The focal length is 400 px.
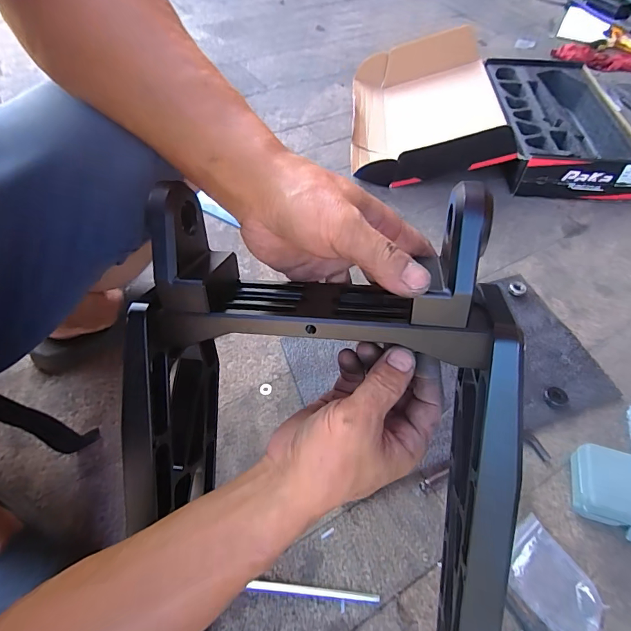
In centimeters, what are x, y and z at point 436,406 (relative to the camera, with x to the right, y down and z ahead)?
(7.6, 5.7, 24.9)

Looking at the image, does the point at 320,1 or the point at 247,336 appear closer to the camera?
the point at 247,336

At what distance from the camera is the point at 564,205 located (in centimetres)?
82.1

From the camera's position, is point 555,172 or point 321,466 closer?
point 321,466

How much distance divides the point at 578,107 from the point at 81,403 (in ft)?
3.81

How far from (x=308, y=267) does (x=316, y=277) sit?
0.47 inches

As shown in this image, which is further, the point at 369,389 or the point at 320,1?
the point at 320,1

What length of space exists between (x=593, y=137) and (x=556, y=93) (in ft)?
0.59

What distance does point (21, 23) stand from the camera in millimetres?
237

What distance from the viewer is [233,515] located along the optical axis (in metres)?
0.23

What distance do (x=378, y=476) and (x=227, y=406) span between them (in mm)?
362

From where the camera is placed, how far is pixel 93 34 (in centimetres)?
22.3

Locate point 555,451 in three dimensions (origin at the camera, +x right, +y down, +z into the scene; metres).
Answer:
(0.318, 0.181, 0.518)

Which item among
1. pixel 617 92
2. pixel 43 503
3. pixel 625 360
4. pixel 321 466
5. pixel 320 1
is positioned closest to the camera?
pixel 321 466

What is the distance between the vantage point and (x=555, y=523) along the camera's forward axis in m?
0.47

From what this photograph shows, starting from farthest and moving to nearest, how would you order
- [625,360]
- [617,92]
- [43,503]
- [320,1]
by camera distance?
[320,1] → [617,92] → [625,360] → [43,503]

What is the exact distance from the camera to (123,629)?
0.20 metres

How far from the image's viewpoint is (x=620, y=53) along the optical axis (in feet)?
4.02

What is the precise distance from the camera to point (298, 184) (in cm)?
22.2

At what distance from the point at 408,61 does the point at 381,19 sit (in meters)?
0.47

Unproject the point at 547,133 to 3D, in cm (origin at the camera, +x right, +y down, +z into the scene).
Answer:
(49.1, -38.3, 86.0)

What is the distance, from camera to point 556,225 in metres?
0.79

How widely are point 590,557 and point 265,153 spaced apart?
21.52 inches
